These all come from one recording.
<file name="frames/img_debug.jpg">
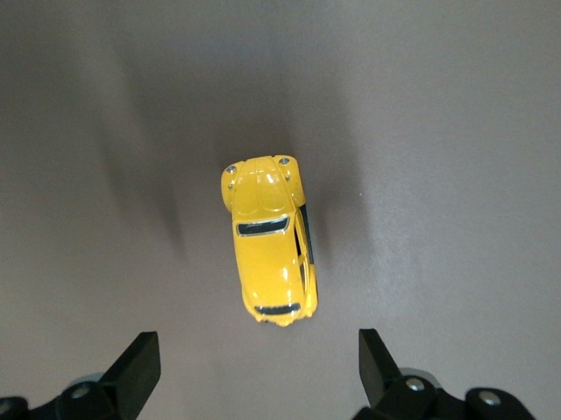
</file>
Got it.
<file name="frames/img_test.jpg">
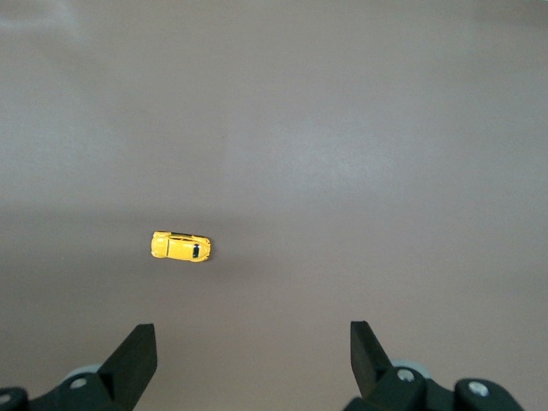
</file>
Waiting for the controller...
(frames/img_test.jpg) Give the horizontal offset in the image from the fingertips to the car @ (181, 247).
left by 14.8 cm
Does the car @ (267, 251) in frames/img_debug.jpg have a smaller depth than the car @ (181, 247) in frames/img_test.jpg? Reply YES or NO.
YES
